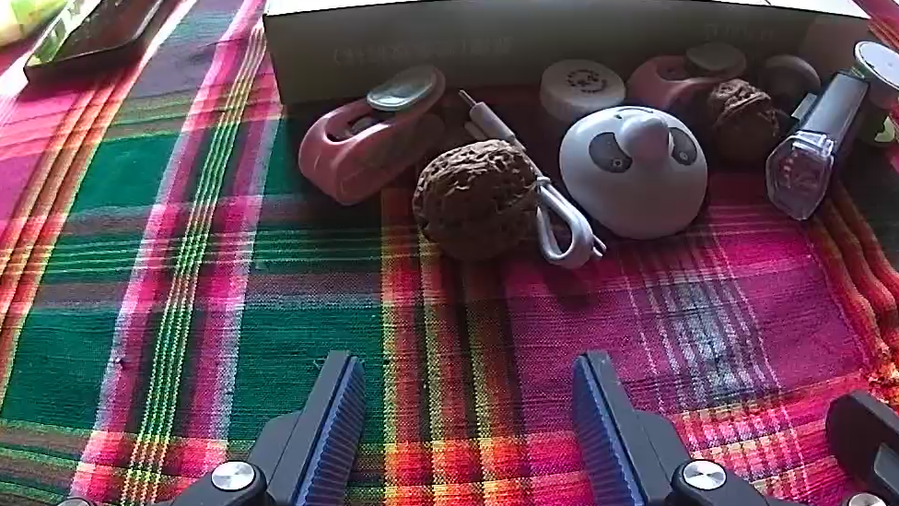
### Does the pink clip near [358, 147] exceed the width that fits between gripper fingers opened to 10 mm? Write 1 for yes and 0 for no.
1

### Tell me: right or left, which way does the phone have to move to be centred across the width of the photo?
Right.

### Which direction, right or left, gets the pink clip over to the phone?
Left.

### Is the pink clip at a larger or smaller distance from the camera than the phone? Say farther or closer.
Closer.

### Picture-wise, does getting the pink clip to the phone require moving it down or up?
Up.

